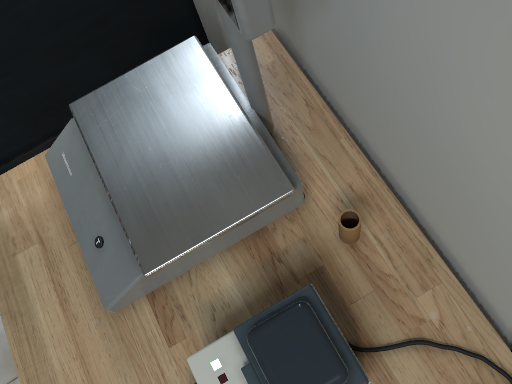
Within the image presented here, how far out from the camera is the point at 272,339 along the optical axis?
0.558m

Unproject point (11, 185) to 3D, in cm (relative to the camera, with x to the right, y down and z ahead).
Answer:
(-42.7, -1.1, 85.1)

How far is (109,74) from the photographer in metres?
1.816

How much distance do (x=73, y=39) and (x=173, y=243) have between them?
4.044ft

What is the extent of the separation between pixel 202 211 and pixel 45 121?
1429mm

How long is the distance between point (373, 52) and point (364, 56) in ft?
0.100

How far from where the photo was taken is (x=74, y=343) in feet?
2.378

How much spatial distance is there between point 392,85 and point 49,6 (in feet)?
4.216

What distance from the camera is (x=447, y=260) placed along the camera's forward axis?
27.80 inches

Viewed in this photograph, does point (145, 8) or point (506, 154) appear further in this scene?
point (145, 8)

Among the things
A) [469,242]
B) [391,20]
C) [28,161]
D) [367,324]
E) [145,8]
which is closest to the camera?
[391,20]

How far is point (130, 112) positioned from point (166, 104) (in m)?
0.057

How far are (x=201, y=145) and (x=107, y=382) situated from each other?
0.364 meters

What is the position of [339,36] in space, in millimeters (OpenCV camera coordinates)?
(109, -202, 634)

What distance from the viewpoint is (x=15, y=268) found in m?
0.788

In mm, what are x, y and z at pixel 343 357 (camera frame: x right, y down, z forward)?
(100, 188, 555)

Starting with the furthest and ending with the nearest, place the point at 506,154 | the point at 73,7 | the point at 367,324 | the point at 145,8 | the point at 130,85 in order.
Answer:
the point at 145,8, the point at 73,7, the point at 130,85, the point at 367,324, the point at 506,154

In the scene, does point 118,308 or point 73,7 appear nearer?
point 118,308

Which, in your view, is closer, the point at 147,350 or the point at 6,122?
the point at 147,350

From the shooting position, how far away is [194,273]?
735 mm

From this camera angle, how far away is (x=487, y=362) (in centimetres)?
61.9

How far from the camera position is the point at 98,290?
70.6 cm

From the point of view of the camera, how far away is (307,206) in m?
0.745
